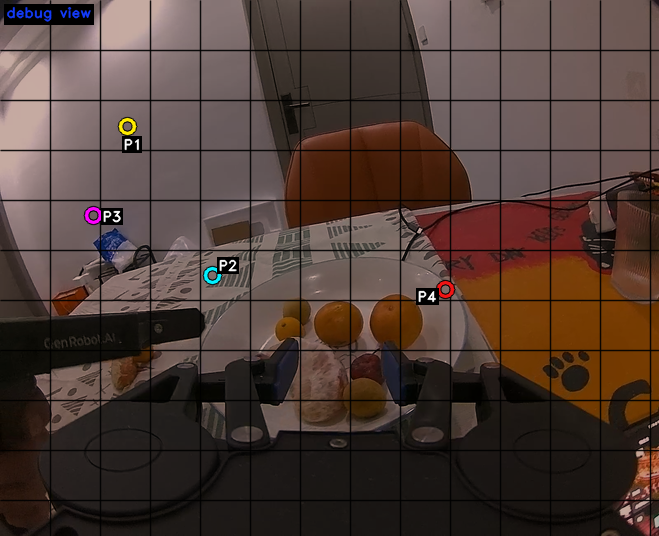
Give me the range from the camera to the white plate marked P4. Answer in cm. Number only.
23.5
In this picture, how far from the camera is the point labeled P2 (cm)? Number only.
44.1
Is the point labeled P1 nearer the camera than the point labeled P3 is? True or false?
true
